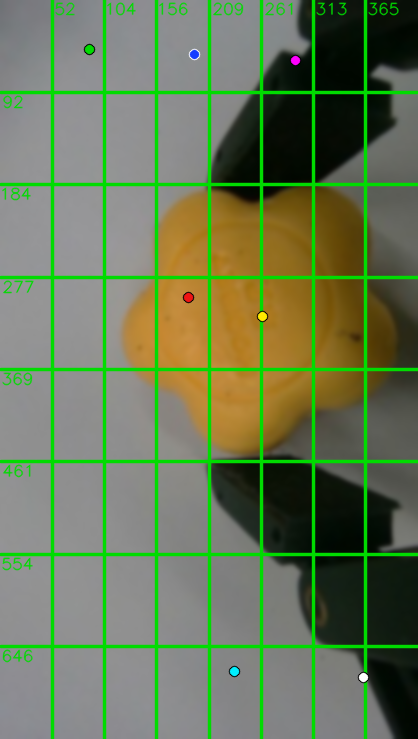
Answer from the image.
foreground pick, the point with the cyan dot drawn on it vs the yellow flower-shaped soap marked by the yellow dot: The yellow flower-shaped soap marked by the yellow dot
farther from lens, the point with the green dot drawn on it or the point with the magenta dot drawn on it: The point with the green dot drawn on it
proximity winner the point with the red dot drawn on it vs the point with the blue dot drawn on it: The point with the red dot drawn on it
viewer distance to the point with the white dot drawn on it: 4.3 inches
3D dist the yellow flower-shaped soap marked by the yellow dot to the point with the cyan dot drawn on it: 4.5 inches
